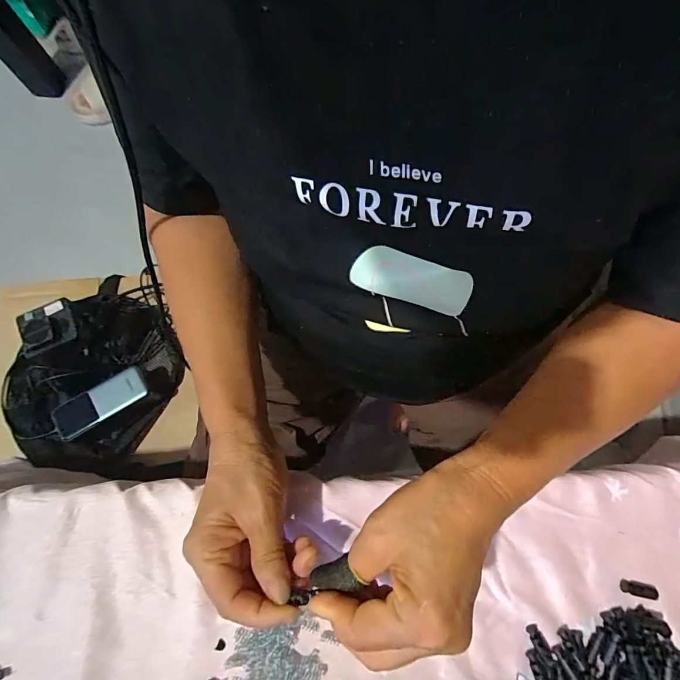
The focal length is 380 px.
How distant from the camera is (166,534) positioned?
0.991ft

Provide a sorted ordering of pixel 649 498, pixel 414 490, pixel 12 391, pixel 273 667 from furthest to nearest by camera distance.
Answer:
pixel 12 391 > pixel 649 498 > pixel 273 667 > pixel 414 490

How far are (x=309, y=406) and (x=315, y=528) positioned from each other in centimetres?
17.1

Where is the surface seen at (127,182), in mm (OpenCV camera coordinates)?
(-1133, -836, 2083)

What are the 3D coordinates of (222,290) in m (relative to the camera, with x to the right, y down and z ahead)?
(-0.101, -0.041, 0.328)

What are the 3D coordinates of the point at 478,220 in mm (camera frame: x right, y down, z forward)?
(70, -60, 190)

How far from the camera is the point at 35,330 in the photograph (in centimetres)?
54.6

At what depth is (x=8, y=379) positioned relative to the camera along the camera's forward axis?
0.563 m

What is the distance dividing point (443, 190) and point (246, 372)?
20.1 centimetres

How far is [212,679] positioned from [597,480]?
1.129ft

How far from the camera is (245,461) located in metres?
0.262

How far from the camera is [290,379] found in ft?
1.439

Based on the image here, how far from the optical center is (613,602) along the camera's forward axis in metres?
0.278

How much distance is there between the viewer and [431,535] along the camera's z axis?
0.641 ft

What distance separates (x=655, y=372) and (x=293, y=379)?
330 mm

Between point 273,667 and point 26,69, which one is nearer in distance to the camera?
point 273,667

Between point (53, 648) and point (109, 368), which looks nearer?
point (53, 648)

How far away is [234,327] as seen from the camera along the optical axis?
0.319 m

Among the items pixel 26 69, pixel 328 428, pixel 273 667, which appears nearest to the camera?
pixel 273 667

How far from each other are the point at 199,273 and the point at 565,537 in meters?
0.377

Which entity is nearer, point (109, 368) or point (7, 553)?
point (7, 553)

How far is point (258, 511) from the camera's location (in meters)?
0.245

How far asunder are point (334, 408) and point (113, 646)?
0.287 metres
